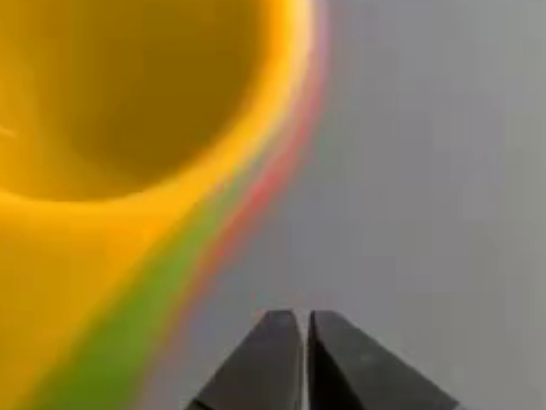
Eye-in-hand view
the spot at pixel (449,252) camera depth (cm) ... 18
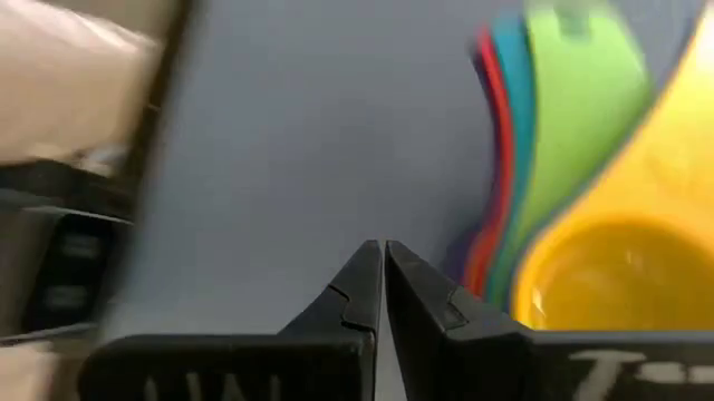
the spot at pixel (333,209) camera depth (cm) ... 16
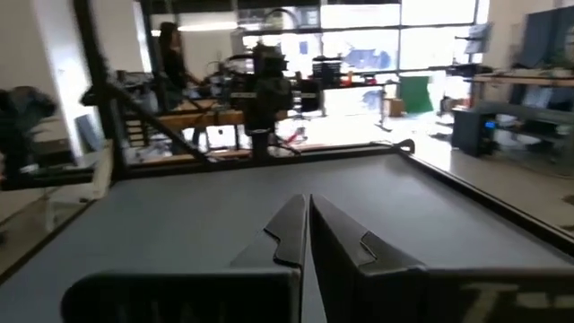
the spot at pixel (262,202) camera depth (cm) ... 54
